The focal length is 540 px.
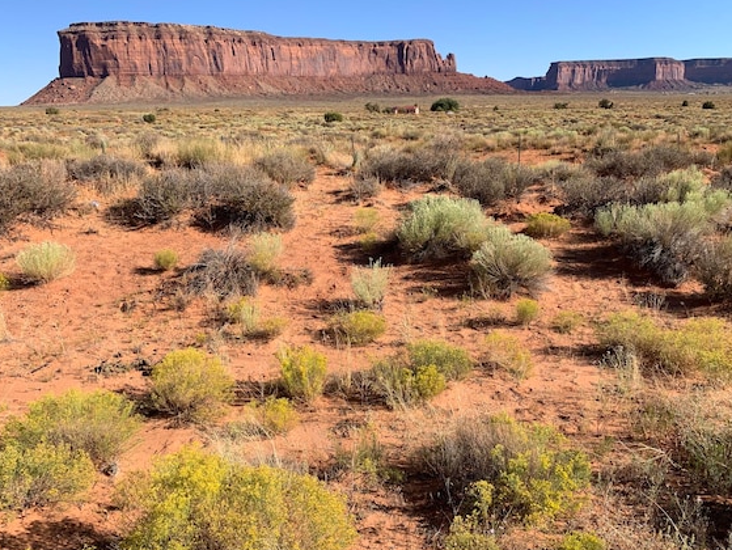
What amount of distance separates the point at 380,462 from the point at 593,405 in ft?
6.16

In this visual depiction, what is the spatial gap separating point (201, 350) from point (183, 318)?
1.00 m

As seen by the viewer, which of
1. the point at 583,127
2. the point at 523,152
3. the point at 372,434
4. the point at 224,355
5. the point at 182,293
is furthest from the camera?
the point at 583,127

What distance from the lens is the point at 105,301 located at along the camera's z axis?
22.3 ft

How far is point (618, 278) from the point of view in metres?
7.27

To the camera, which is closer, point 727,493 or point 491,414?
point 727,493

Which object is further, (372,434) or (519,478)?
(372,434)

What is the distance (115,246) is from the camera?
838cm

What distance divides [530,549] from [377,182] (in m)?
9.24

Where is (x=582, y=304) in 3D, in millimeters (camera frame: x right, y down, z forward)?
(2633, 360, 6495)

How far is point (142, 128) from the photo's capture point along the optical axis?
28.2 metres

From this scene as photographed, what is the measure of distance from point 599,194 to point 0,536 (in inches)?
392

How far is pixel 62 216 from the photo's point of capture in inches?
362

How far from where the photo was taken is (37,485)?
3071 millimetres

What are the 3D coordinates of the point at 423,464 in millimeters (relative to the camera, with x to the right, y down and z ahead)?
(380, 1246, 3496)

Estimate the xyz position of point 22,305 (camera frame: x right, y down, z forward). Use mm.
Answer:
(-4223, 381, 6642)

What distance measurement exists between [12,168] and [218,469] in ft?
30.9

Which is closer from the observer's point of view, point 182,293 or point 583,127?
point 182,293

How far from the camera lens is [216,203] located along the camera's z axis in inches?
368

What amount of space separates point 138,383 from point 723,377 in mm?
5035

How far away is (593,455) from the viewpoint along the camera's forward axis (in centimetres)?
351

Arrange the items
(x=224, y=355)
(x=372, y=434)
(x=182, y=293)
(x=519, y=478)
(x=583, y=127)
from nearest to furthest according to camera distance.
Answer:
(x=519, y=478), (x=372, y=434), (x=224, y=355), (x=182, y=293), (x=583, y=127)

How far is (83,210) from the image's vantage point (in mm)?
9446
